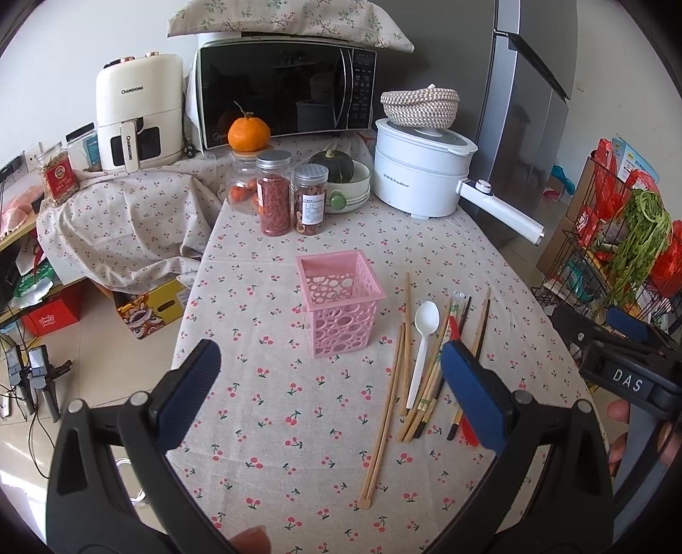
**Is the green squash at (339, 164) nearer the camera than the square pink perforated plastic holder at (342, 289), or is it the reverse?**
the square pink perforated plastic holder

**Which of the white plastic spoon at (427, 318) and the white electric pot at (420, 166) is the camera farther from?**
the white electric pot

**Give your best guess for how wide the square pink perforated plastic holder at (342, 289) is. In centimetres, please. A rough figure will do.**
around 8 cm

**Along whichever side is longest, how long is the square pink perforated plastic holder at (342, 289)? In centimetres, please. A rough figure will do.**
around 12 cm

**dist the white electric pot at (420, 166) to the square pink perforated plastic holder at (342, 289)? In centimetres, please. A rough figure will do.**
around 31 cm

